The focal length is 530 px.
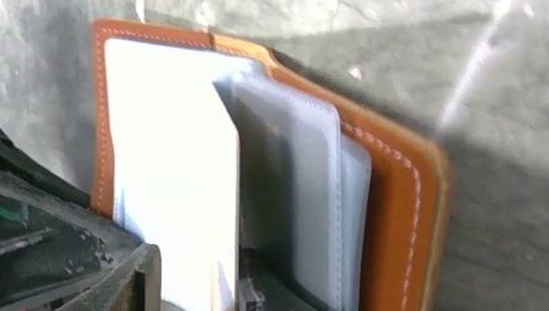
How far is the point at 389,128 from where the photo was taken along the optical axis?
11.3 centimetres

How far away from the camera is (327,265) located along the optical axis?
0.122m

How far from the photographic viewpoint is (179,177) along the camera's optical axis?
0.169 meters

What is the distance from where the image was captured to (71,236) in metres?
0.192

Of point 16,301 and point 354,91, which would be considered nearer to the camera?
point 354,91

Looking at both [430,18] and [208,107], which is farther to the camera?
[208,107]

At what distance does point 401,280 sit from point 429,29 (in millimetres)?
52

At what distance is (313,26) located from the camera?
130 millimetres

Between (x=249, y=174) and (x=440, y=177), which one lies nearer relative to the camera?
(x=440, y=177)

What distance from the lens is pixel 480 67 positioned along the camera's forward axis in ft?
0.341

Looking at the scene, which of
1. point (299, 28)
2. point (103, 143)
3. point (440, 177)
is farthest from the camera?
point (103, 143)

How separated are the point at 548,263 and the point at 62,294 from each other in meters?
0.165

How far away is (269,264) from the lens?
5.55 inches

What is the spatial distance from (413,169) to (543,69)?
2.8cm

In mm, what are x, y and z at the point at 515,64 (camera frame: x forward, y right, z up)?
(99, 42, 16)

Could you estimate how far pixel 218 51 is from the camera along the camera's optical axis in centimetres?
15.4

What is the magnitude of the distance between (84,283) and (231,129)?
103 millimetres

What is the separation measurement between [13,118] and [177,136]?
0.210 m

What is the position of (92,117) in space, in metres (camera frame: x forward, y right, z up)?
(0.234, -0.083, 0.017)

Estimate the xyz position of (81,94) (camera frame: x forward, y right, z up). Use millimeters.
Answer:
(237, -89, 28)

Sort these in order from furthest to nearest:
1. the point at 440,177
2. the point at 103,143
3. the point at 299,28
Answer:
the point at 103,143
the point at 299,28
the point at 440,177

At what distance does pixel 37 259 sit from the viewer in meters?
0.194
